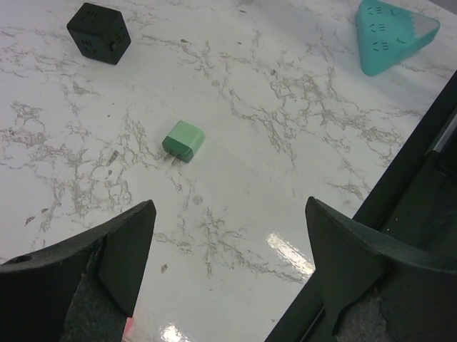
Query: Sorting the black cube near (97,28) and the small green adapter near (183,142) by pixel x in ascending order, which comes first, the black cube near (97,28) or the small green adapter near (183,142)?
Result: the black cube
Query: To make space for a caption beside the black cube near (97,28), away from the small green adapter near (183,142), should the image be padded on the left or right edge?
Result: left
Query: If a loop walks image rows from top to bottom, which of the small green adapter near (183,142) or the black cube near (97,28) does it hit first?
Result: the black cube
